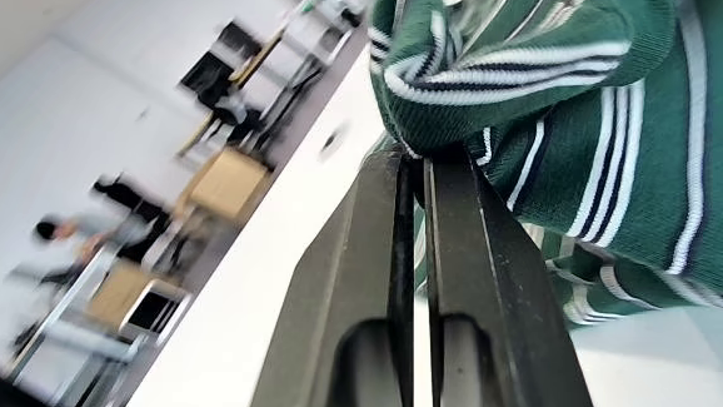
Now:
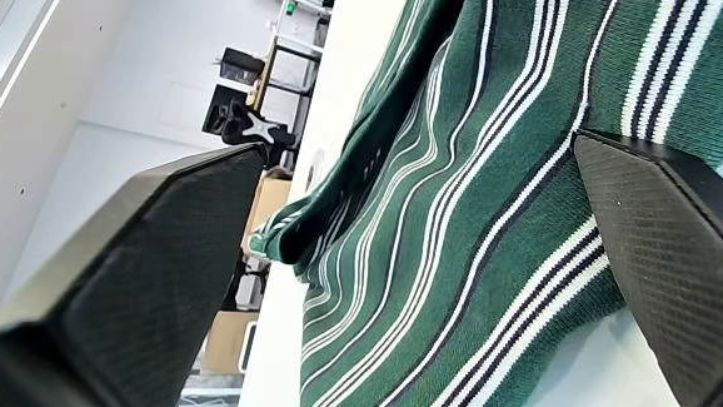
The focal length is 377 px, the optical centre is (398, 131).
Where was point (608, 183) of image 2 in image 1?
moved
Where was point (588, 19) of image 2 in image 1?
moved
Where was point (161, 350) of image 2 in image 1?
on the gripper
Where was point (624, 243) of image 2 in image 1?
moved
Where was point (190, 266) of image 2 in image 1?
on the gripper
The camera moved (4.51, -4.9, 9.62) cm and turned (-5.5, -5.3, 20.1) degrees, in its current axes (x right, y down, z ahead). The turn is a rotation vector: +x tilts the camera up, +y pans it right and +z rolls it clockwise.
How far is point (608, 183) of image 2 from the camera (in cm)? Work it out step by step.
Match in image 1: it moved, so can't triangulate
Estimated depth ≈ 7.4 cm
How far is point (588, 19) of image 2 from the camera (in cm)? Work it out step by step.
Match in image 1: it moved, so can't triangulate
Estimated depth ≈ 10.1 cm
